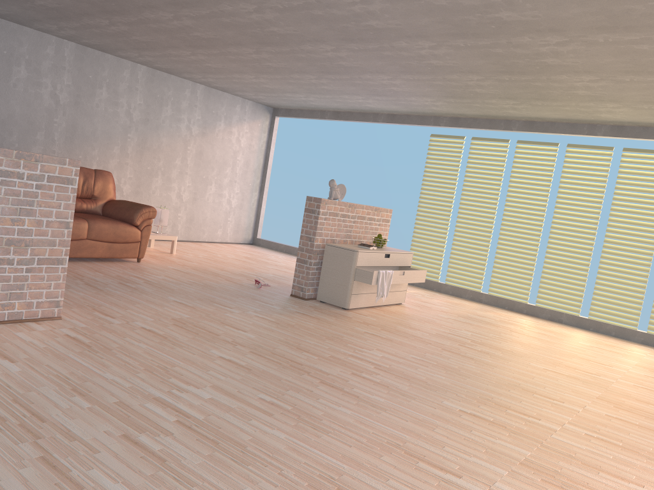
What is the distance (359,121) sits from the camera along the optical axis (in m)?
8.97

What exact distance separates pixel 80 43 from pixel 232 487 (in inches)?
264

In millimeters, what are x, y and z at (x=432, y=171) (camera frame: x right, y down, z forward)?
(1528, -1057, 8190)

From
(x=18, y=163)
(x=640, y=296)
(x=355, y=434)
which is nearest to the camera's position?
(x=355, y=434)

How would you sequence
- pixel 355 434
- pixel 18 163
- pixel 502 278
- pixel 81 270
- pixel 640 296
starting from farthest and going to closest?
pixel 502 278 → pixel 640 296 → pixel 81 270 → pixel 18 163 → pixel 355 434

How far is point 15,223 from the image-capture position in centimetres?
341

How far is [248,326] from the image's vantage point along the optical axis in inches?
171

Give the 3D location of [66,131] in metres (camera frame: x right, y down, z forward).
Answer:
(-3.33, -1.45, 7.24)

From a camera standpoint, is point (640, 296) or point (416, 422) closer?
point (416, 422)

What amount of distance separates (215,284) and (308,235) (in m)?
1.08

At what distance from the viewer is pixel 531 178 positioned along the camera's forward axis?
289 inches

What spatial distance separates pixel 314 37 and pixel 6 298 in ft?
10.8

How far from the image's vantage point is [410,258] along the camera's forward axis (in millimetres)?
6449

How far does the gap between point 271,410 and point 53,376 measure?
3.53 feet

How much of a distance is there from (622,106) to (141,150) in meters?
6.15

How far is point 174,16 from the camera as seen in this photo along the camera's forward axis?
5160 millimetres

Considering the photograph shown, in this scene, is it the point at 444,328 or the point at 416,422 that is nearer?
the point at 416,422

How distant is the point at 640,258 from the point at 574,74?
9.04ft

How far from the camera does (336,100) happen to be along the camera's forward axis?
818cm

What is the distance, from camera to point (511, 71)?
5142 mm

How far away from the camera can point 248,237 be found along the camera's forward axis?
10.2 meters

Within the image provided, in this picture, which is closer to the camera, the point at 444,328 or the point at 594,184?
the point at 444,328

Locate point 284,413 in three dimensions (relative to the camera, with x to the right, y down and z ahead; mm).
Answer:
(-210, 831, 2796)
